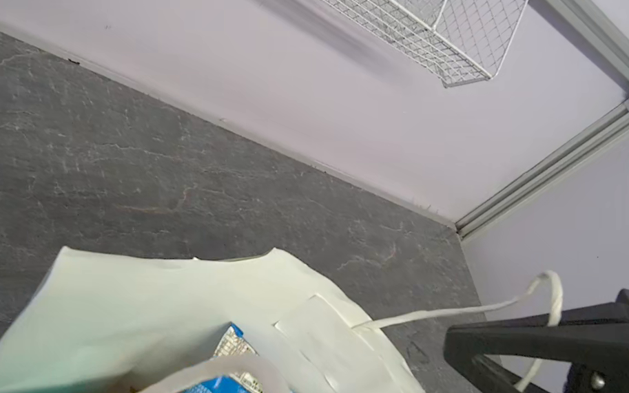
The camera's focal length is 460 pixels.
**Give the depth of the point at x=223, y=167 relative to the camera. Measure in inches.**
25.5 inches

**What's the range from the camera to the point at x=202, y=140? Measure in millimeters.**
654 millimeters

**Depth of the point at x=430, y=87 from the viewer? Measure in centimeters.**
76.5 centimeters

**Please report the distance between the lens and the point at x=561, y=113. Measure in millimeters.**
853 millimeters

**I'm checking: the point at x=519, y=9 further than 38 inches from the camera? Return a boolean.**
False

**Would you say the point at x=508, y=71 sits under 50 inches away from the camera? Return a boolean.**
True

